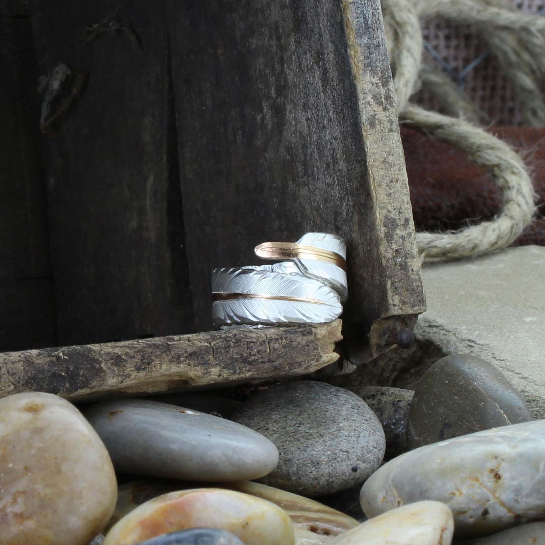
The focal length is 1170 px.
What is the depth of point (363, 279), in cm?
18.8
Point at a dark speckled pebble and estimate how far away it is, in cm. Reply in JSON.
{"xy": [316, 436], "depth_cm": 17.4}
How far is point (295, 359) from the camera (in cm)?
17.4
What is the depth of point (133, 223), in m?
0.24
